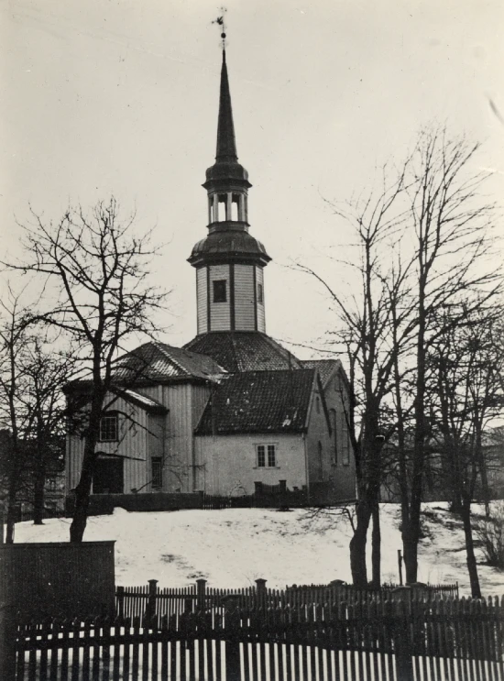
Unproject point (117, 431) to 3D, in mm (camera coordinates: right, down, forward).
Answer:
(-5882, 3975, 33094)

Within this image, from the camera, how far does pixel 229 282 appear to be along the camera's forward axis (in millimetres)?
41844

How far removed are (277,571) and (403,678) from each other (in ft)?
42.3

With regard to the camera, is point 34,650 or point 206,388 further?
point 206,388

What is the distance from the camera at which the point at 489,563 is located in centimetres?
2589

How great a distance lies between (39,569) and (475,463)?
995 centimetres

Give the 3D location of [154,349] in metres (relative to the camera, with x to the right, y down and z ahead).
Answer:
(-4.74, 0.44, 36.66)

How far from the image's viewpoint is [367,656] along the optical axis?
384 inches

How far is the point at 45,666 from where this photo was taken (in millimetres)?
9297

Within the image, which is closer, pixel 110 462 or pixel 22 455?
pixel 22 455

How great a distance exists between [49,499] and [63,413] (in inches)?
1013

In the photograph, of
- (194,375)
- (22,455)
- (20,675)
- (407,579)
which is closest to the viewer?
(20,675)

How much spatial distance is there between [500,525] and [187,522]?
1058cm

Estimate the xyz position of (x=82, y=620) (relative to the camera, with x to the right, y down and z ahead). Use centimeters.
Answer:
(-224, 370, 997)

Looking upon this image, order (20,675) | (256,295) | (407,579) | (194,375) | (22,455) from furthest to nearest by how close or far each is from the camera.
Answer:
(256,295) → (194,375) → (22,455) → (407,579) → (20,675)

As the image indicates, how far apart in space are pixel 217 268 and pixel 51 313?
967 inches

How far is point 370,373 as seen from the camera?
50.9 feet

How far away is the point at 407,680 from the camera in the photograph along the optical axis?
32.1ft

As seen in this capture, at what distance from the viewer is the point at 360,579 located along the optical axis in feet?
51.1

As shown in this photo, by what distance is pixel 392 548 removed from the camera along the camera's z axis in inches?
1070

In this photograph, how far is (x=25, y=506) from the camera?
1492 inches

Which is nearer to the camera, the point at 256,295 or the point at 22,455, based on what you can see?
the point at 22,455

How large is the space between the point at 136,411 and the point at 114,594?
17502mm
